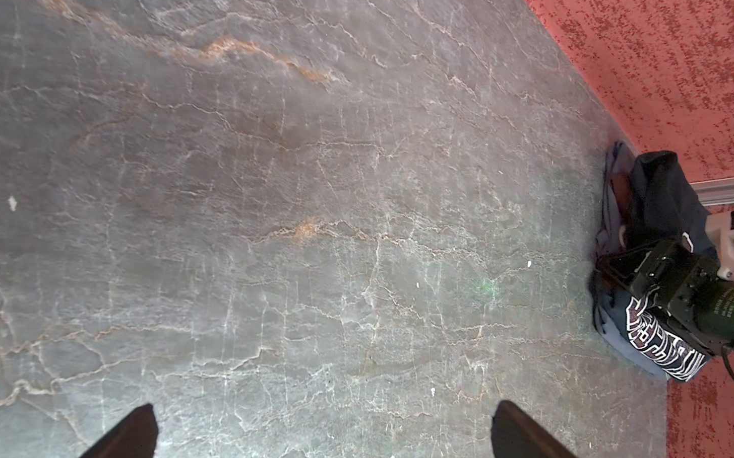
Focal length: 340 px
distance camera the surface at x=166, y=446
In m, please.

Close to 0.158 m.

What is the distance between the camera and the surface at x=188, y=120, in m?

That's 0.175 m.

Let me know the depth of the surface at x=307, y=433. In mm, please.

Depth: 207 mm.

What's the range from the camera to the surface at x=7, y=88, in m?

The surface at x=7, y=88 sits about 0.128 m away.

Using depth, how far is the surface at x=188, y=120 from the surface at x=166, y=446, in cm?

Roughly 15.8 cm.

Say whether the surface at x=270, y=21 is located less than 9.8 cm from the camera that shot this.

nope

